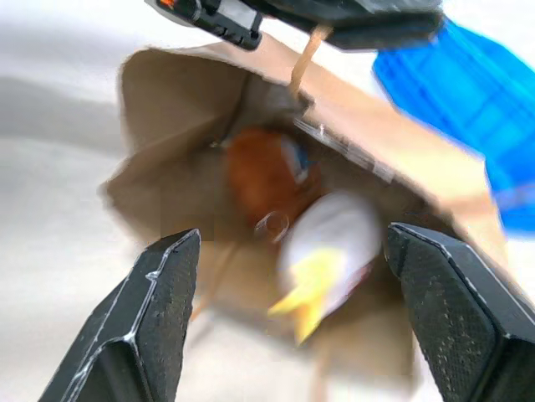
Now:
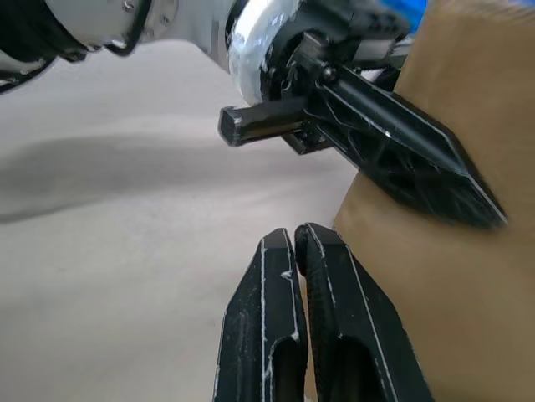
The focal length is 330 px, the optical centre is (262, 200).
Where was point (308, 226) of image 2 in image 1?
on the gripper
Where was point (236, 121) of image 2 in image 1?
moved
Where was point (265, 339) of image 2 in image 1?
on the gripper
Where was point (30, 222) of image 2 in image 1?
out of view
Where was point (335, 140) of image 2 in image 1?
moved
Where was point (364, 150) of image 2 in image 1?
moved
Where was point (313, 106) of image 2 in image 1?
moved
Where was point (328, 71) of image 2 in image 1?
moved
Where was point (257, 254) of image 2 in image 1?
on the gripper
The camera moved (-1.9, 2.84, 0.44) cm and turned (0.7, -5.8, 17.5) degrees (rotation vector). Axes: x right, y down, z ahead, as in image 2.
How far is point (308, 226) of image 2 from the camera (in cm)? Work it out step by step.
Same point in image 1: it moves with the camera, so can't triangulate
Estimated depth ≈ 9.0 cm
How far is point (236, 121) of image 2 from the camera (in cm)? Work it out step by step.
Same point in image 1: it moved, so can't triangulate
Estimated depth ≈ 11.4 cm
